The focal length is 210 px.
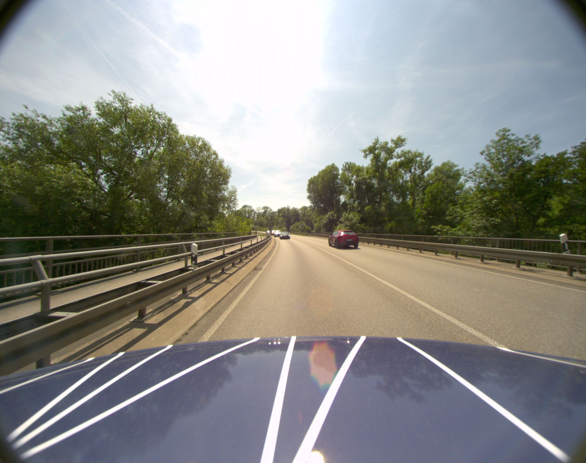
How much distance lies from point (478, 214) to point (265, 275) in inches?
999

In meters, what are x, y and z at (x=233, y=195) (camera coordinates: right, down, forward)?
(-6.22, -3.91, 21.20)

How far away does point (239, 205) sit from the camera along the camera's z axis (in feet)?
70.6

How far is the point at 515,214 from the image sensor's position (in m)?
20.2

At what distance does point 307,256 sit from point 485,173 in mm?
19692

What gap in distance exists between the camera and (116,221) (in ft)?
58.3

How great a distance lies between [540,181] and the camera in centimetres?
2118

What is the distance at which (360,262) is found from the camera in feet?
34.5

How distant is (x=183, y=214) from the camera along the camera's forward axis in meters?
17.4

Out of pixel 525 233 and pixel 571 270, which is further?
pixel 525 233

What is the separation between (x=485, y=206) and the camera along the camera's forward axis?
2043 cm

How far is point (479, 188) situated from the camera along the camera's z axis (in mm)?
22501

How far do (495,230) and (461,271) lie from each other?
57.0ft

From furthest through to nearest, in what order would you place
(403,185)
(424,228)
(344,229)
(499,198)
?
(424,228) → (403,185) → (344,229) → (499,198)

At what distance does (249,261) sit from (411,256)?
9252mm

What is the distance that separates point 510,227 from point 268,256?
80.4 ft

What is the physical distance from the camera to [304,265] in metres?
10.2

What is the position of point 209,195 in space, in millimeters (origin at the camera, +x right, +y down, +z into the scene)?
(-9479, -4279, 23103)

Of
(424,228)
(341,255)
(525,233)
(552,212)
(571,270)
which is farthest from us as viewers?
(424,228)

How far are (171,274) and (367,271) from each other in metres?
7.44

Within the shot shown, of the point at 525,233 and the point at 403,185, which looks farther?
the point at 403,185

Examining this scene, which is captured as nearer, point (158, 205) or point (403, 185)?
point (158, 205)

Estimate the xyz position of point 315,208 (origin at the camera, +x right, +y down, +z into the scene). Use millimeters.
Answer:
(7849, -9558, 77098)
